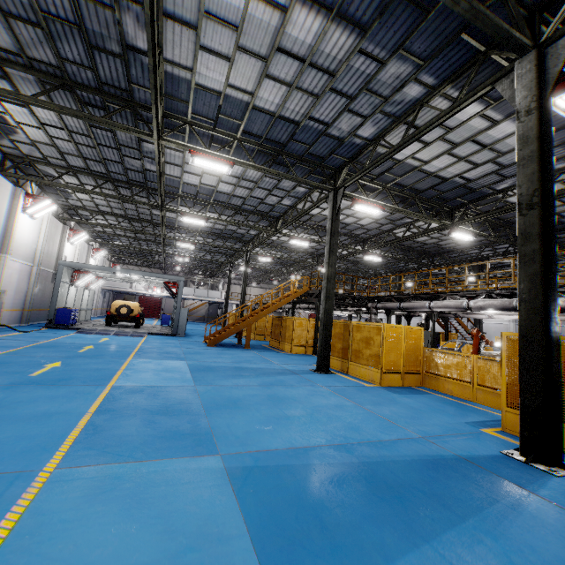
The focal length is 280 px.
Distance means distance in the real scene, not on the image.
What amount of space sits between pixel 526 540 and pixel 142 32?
39.7 feet

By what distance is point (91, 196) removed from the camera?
769 inches

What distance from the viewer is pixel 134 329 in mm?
21375

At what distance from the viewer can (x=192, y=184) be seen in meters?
16.1

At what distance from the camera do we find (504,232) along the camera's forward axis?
1894 centimetres

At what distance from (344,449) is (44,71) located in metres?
13.6

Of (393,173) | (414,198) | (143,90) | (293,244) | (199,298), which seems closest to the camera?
(143,90)

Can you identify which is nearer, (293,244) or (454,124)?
(454,124)

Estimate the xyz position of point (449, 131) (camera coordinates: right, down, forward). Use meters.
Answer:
(5.86, -5.30, 9.90)

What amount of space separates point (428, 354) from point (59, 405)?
1131 cm

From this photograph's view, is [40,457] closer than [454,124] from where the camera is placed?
Yes

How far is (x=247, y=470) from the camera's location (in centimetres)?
381

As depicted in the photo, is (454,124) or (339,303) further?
(339,303)

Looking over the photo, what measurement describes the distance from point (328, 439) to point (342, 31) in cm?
921

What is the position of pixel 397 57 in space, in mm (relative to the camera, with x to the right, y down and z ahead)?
(3055, -5959, 7492)

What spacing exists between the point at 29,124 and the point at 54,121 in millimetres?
1368

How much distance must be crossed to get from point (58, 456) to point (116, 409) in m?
1.90

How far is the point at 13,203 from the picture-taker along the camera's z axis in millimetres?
15828

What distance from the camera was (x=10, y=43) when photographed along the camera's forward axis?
26.8 feet

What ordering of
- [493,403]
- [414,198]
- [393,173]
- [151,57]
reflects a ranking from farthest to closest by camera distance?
[414,198]
[393,173]
[493,403]
[151,57]

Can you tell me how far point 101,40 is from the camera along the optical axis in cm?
780

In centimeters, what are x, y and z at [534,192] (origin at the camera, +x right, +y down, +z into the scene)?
(485, -174, 544)

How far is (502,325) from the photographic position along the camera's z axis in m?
33.4
